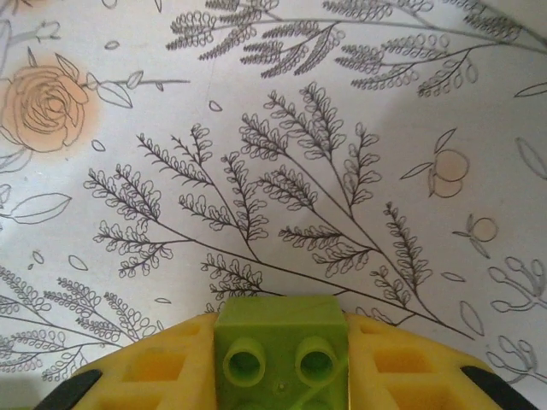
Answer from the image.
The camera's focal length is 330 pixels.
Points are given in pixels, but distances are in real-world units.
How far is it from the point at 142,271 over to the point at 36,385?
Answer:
Around 5.3 centimeters, point to point.
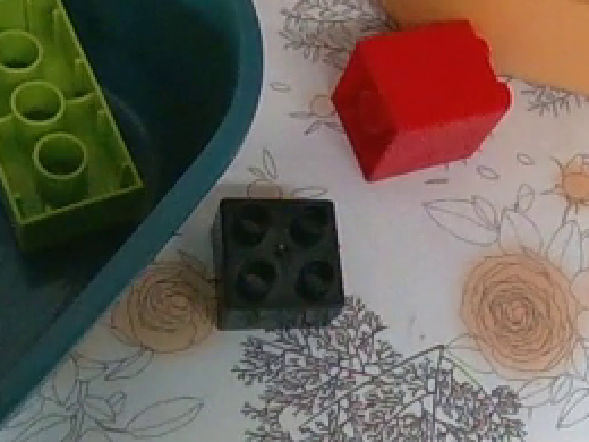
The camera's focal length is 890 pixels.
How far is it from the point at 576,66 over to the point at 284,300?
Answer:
Around 12.7 centimeters, point to point.
